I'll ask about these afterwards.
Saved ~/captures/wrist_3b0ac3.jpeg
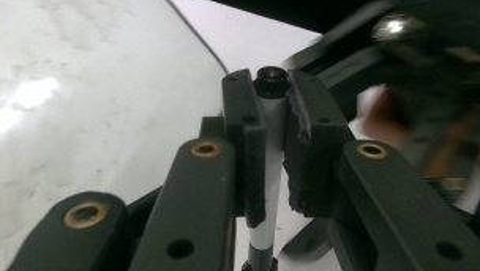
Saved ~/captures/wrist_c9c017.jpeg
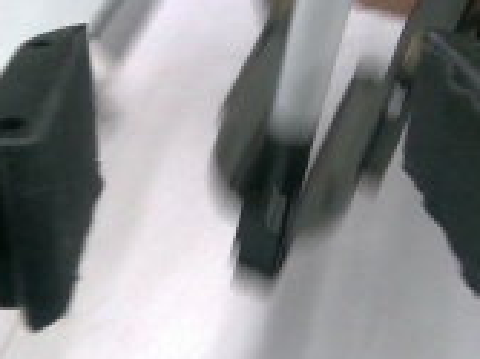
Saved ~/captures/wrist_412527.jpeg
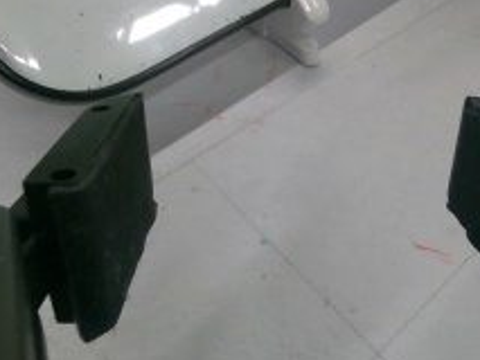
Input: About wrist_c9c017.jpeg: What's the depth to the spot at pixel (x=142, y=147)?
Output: 27.4 cm.
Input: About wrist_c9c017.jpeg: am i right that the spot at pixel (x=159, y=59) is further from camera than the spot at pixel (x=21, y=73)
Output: Yes
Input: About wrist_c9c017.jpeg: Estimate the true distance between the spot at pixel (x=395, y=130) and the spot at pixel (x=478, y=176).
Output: They're about 5.8 cm apart.
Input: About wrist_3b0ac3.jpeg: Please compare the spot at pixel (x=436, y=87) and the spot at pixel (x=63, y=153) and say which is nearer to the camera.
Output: The spot at pixel (x=436, y=87), it seems.
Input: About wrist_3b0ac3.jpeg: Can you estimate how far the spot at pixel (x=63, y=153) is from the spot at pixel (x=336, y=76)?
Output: About 15.0 cm, straight-line.
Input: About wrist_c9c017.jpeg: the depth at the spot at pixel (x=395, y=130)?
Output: It's about 14.5 cm away.
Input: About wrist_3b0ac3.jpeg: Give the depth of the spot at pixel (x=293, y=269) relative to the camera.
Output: About 22.6 cm.
